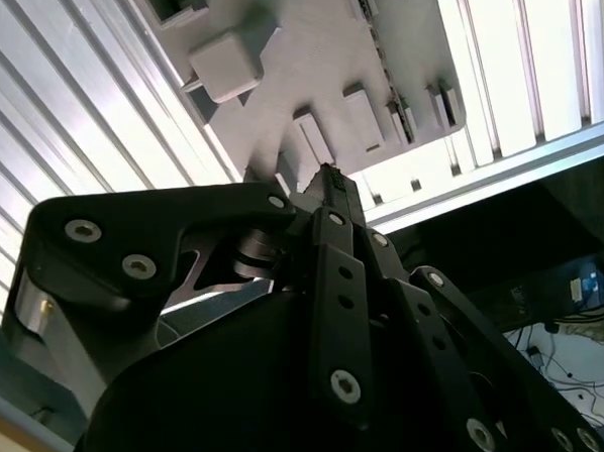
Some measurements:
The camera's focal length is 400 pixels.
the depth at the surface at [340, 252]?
10.4 cm.
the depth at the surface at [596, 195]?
127.0 cm.
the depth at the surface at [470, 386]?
7.7 cm.
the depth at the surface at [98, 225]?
8.2 cm.
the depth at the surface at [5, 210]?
40.7 cm.
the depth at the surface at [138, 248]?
8.2 cm.
